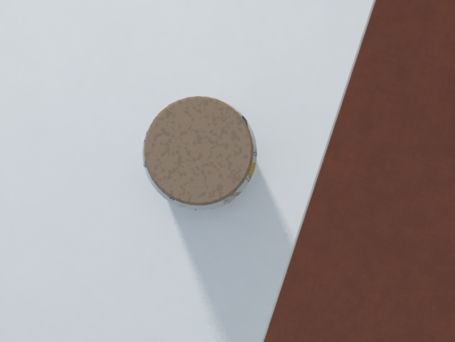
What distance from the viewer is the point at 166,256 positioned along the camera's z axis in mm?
572

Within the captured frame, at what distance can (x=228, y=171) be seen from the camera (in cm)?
46.3

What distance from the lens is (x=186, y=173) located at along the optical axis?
0.46 metres

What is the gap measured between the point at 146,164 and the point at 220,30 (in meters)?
0.18

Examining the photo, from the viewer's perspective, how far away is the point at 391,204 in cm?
142.3

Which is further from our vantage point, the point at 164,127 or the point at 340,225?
the point at 340,225

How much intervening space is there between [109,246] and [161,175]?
0.14 meters

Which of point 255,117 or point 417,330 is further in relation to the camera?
point 417,330

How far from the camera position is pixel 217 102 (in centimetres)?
46.6

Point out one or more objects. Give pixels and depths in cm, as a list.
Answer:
- jar (199, 152): 46.4 cm

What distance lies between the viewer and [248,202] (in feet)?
1.89

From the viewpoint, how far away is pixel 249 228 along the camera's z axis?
1.883ft

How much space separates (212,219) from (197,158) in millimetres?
123

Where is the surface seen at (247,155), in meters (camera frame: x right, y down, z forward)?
(0.014, -0.011, 0.464)

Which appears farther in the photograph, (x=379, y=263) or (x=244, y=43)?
(x=379, y=263)

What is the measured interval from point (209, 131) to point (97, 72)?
0.553 ft

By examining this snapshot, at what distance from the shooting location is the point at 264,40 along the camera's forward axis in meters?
0.58

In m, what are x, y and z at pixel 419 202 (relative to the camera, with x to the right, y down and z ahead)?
(0.426, 0.070, 1.423)
